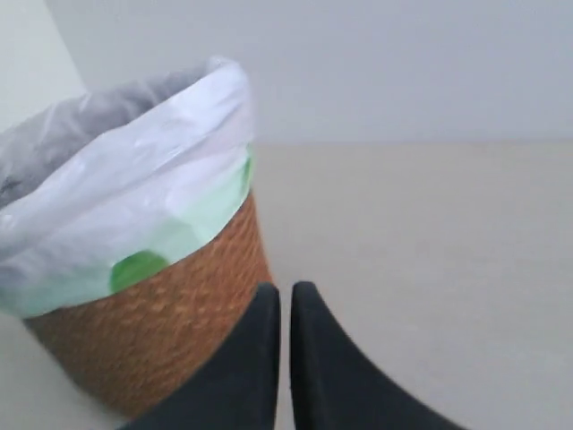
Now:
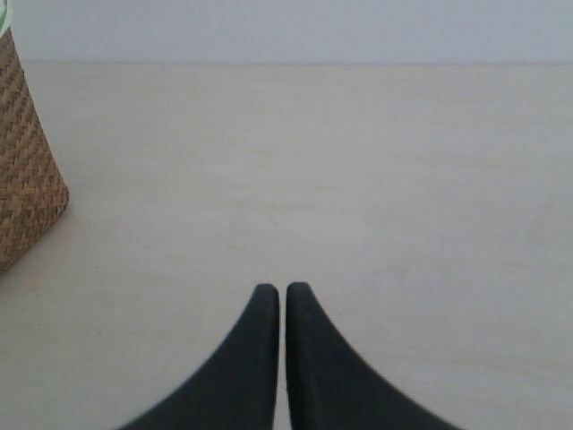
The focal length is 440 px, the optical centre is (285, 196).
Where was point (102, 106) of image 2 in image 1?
[297, 197]
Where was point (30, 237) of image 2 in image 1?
hidden
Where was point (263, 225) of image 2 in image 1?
[472, 346]
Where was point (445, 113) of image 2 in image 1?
out of view
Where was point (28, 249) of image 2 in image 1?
hidden
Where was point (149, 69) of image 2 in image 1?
[335, 157]
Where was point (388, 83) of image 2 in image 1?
out of view
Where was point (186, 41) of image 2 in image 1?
[370, 130]
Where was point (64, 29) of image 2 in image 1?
[263, 126]
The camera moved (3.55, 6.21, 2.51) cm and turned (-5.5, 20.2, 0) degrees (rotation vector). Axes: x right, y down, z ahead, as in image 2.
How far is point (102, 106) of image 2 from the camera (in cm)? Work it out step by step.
Match in image 1: (297, 197)
Lens distortion: small
Corrected for the turn = (297, 197) rotated by (5.5, -20.2, 0) degrees = (136, 153)
Disparity in y = 153 - 106 = 47 px
Pixels from centre = 153 - 196 = -43 px
Depth = (focal length * move down - pixels from centre * move ahead) / disparity = (440 * 6.21 - (-43) * 2.51) / 47 = (2732.4 - (-107.93)) / 47 = 2840.33 / 47 = 60.4 cm
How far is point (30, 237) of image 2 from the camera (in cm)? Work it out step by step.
Match in image 1: hidden, so can't triangulate
Depth ≈ 37.8 cm
